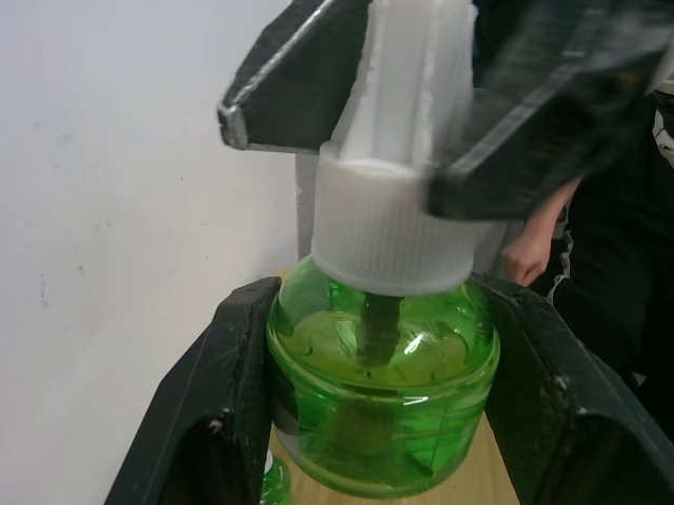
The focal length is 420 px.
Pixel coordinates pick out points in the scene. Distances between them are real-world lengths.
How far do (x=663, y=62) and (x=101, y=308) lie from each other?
0.968 ft

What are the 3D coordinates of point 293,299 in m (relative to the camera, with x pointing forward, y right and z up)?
(0.072, -0.007, -0.008)

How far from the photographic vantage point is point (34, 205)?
0.713 feet

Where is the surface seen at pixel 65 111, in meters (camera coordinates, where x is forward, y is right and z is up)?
(0.232, -0.153, 0.080)

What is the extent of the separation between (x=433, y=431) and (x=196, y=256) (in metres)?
0.35

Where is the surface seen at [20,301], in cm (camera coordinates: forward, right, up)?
(21.3, -16.3, -2.5)

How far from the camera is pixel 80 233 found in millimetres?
248

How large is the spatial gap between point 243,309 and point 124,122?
10.32 inches

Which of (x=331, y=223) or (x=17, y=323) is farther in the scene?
(x=17, y=323)

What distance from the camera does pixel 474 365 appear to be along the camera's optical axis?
68 millimetres

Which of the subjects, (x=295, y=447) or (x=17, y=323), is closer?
(x=295, y=447)

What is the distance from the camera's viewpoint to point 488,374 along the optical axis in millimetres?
69

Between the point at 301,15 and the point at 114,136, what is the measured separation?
0.26m

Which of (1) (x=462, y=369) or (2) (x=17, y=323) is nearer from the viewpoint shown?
(1) (x=462, y=369)

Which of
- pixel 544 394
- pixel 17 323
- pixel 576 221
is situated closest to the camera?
pixel 544 394

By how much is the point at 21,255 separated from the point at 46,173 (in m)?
0.05

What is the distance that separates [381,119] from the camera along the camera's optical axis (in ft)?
0.18

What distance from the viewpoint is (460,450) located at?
0.07 meters

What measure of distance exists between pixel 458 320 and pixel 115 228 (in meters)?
0.27

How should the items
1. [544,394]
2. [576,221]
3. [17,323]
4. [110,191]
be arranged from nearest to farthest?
[544,394]
[17,323]
[110,191]
[576,221]

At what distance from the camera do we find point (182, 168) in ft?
1.15

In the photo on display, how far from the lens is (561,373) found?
60mm

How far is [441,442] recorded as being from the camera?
2.76 inches
